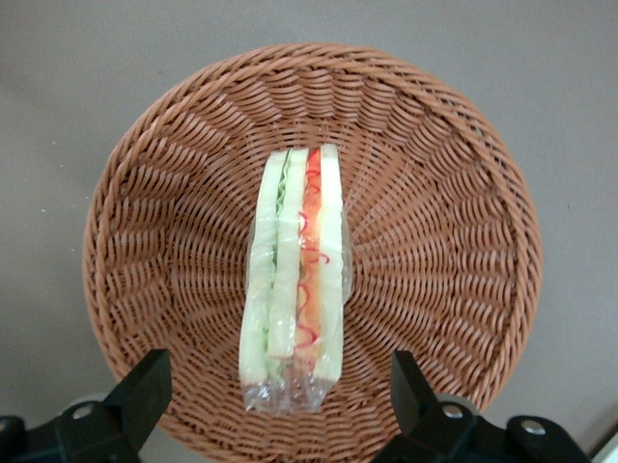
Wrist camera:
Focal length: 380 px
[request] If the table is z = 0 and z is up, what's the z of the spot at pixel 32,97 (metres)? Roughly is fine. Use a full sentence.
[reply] The spot at pixel 32,97 is 0.00 meters above the table.
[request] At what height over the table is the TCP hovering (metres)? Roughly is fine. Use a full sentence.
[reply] The fingertips are 0.13 meters off the table.
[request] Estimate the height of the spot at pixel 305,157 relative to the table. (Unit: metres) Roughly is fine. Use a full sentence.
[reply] Relative to the table, the height of the spot at pixel 305,157 is 0.04 meters.
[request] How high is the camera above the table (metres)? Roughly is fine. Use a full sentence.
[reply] The camera is 0.28 meters above the table.
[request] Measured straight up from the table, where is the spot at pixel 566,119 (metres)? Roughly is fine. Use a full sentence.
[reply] Measured up from the table, the spot at pixel 566,119 is at 0.00 meters.
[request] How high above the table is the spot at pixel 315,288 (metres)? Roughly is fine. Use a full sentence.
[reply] Measured up from the table, the spot at pixel 315,288 is at 0.10 meters.
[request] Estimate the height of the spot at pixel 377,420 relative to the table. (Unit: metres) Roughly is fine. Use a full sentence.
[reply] Measured up from the table, the spot at pixel 377,420 is at 0.03 meters.
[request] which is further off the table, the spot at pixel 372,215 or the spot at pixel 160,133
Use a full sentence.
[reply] The one that's higher is the spot at pixel 160,133.
